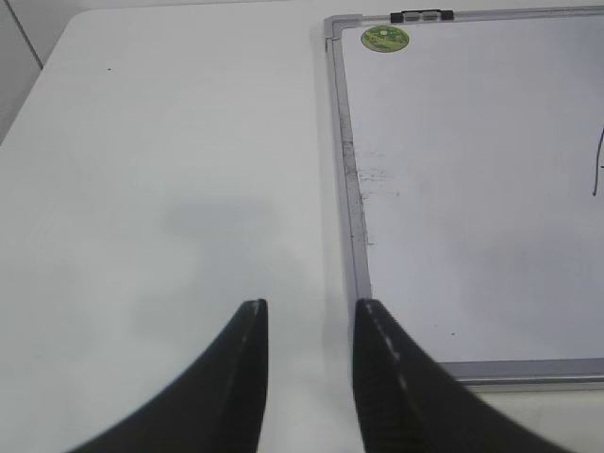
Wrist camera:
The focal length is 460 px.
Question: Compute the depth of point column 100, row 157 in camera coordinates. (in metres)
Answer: 0.453 m

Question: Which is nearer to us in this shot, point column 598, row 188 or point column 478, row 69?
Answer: point column 598, row 188

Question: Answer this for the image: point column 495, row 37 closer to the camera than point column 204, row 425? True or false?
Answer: false

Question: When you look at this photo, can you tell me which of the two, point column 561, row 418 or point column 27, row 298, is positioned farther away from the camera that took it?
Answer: point column 27, row 298

